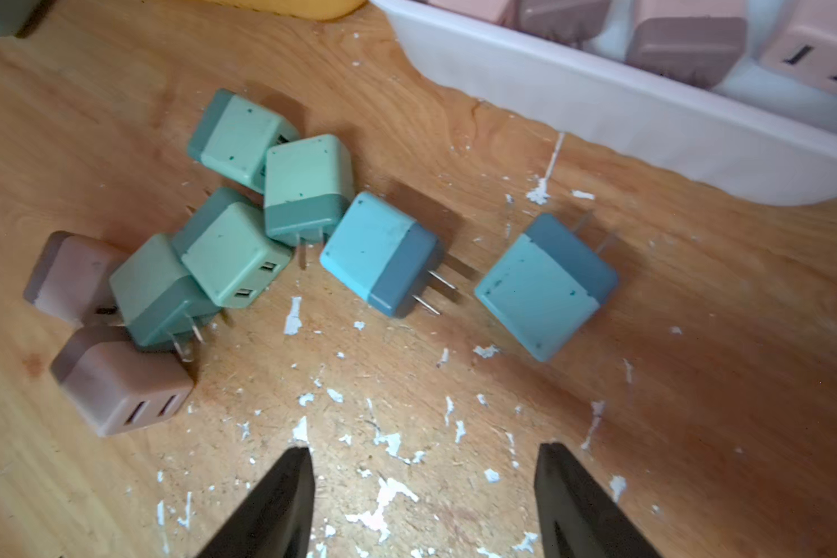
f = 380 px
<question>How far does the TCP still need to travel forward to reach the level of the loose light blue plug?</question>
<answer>6.8 centimeters.</answer>
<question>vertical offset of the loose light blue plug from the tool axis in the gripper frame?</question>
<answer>Up by 0.6 centimeters.</answer>
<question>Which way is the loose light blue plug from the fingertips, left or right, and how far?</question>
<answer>Right by 4.7 centimeters.</answer>
